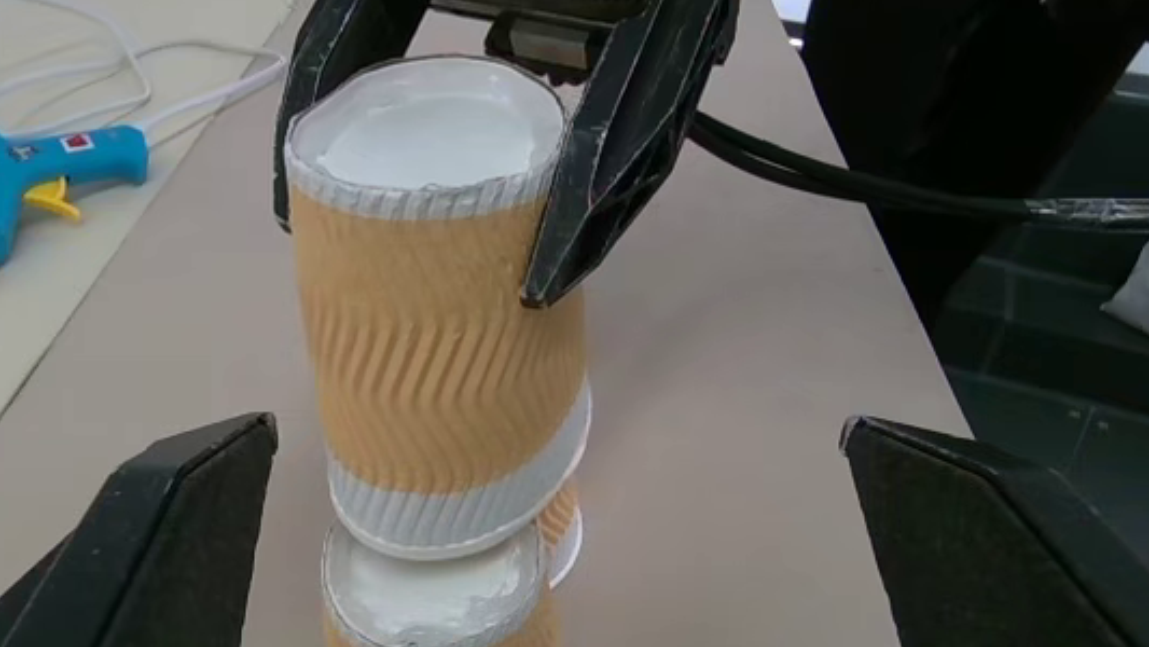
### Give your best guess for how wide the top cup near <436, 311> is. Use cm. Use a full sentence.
The true width of the top cup near <436, 311> is 5.0 cm.

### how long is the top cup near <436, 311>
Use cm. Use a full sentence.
The overall length of the top cup near <436, 311> works out to 9.5 cm.

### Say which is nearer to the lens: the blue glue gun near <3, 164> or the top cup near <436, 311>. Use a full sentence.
Weighing the blue glue gun near <3, 164> against the top cup near <436, 311> for camera distance, the nearer is the top cup.

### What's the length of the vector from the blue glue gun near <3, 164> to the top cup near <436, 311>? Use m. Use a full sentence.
The 3D distance between the blue glue gun near <3, 164> and the top cup near <436, 311> comes to 0.397 m.

